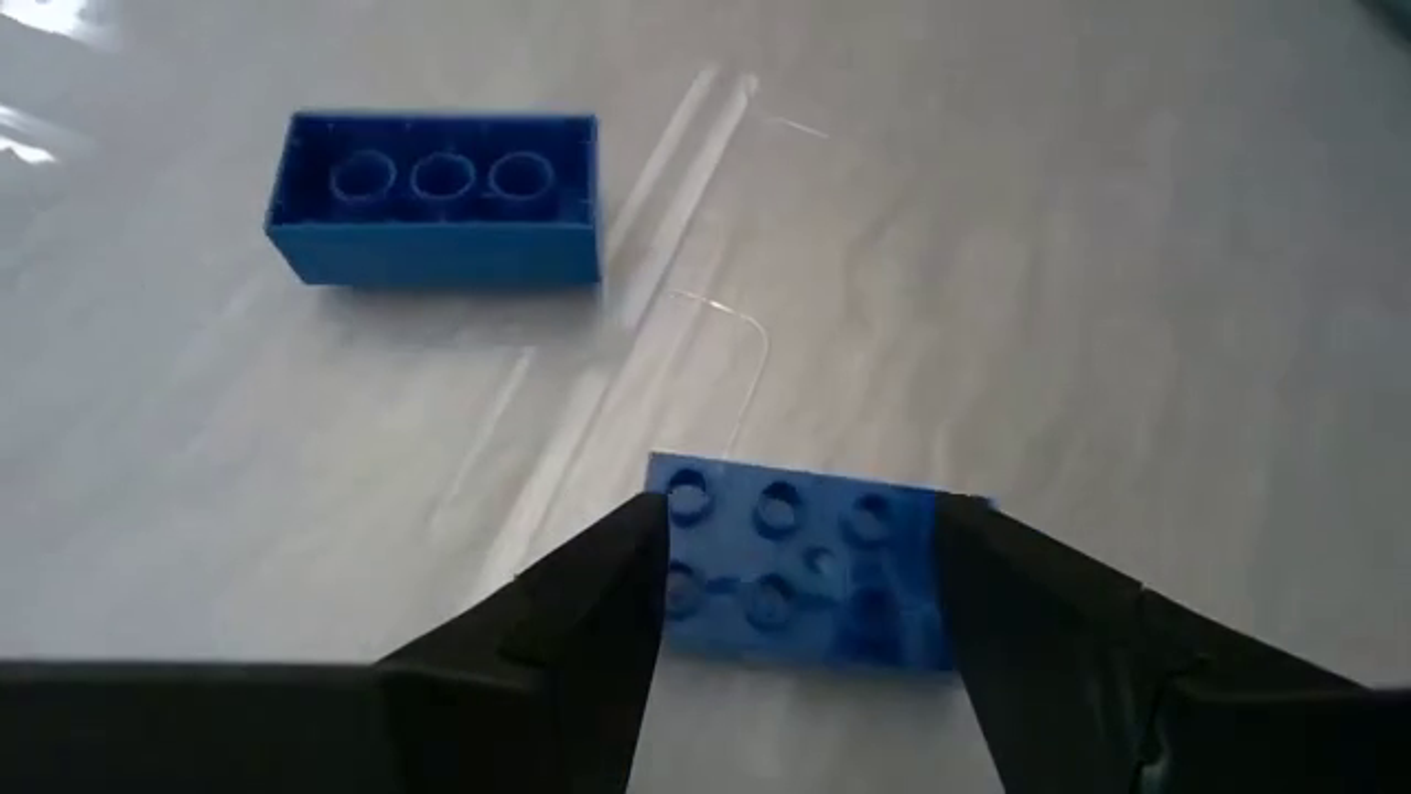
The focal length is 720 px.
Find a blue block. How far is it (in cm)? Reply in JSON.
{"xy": [424, 201], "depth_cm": 14.4}
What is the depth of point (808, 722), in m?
0.13
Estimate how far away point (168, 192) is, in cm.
16.8
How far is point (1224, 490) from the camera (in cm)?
16.0
